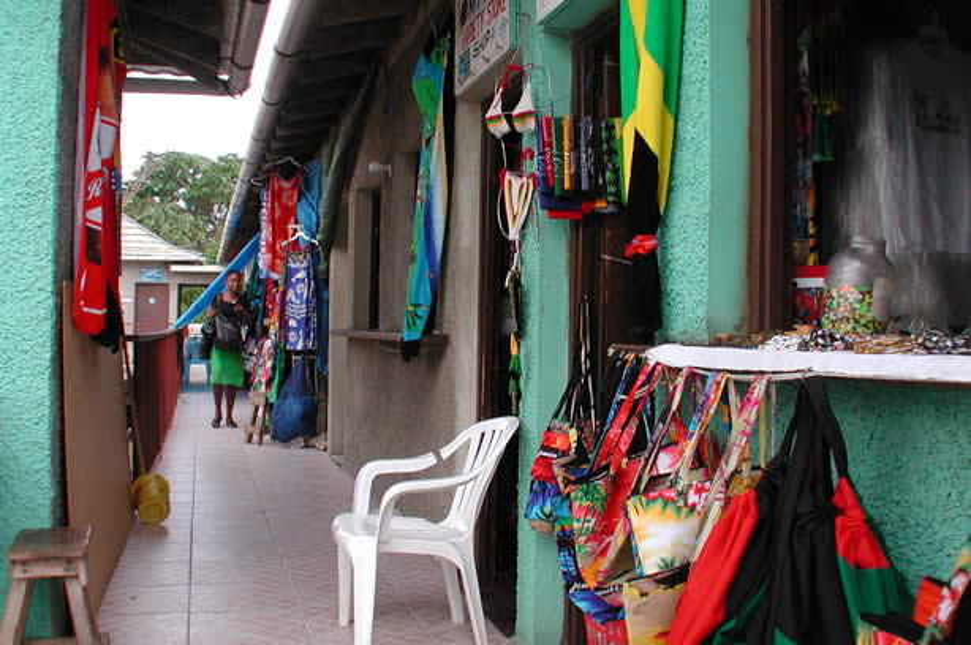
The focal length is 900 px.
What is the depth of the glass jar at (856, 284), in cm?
205.1
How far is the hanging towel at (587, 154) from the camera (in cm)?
302.5
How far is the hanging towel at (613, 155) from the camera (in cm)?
301.8
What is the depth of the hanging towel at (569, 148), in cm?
304.5
